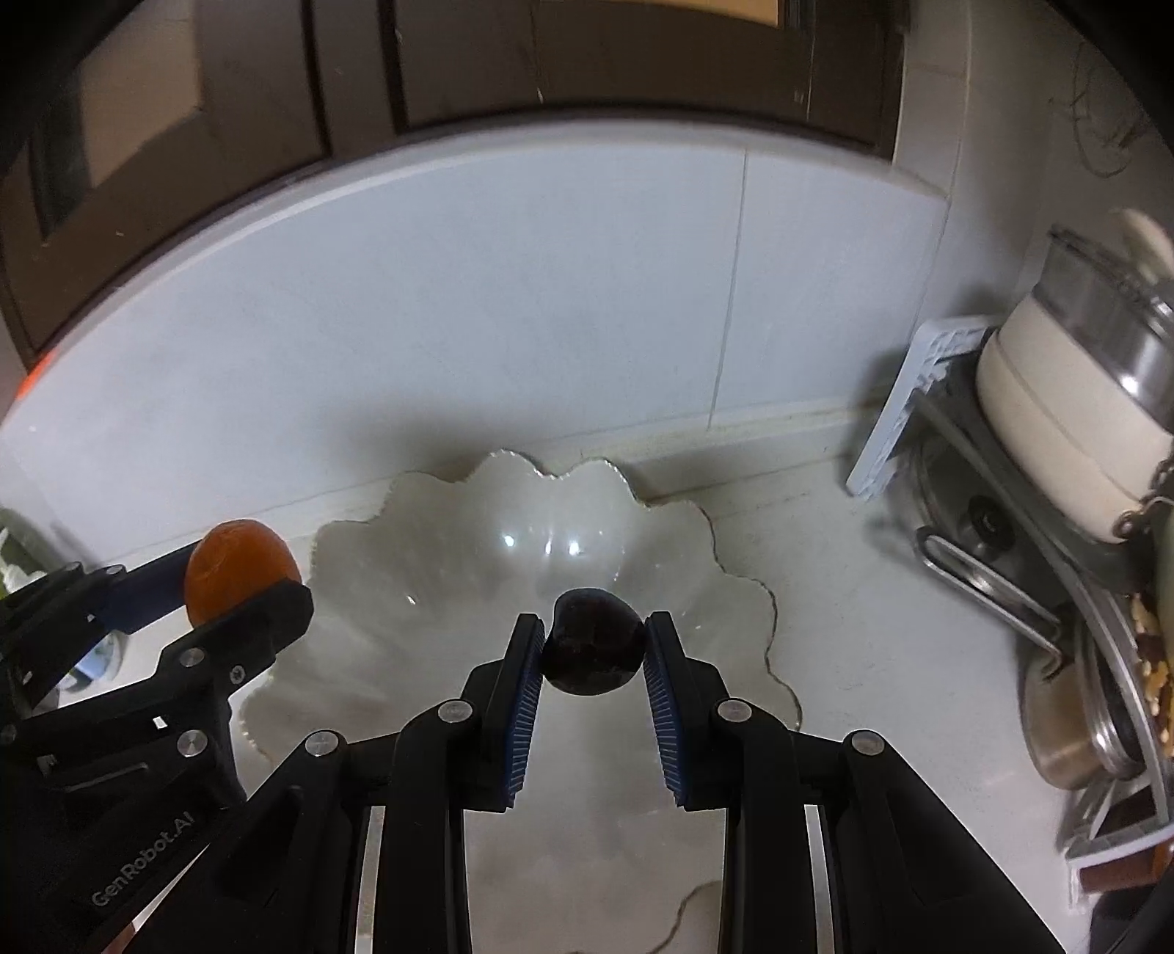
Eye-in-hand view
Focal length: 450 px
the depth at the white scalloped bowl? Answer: roughly 18.5 cm
